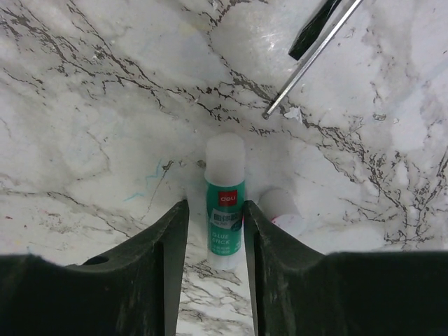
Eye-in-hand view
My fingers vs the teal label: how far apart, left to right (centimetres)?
right by 0.5 cm
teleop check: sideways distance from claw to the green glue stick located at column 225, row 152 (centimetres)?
right by 0.5 cm
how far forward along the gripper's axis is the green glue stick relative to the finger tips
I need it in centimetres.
0.7 cm
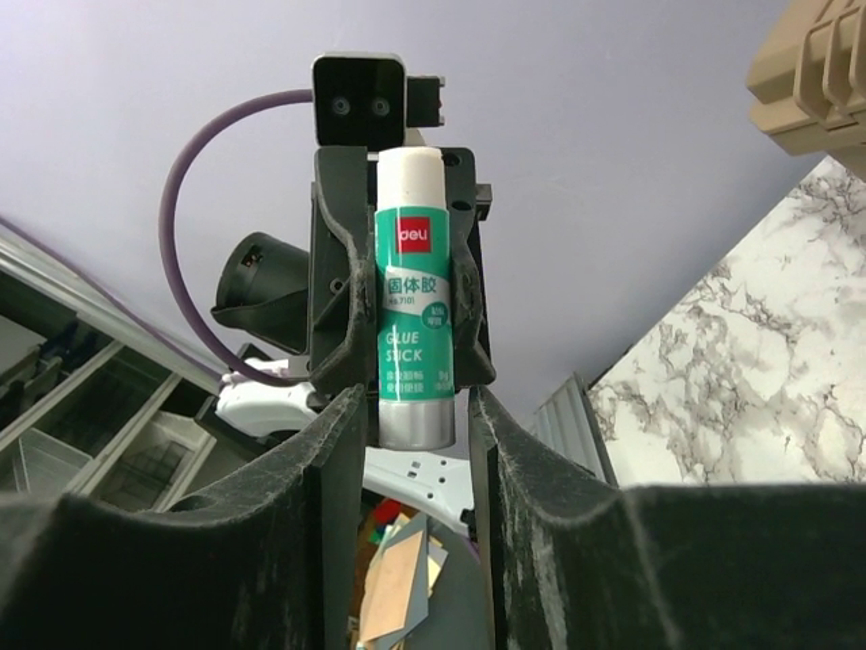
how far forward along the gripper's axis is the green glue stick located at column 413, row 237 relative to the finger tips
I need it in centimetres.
1.9 cm
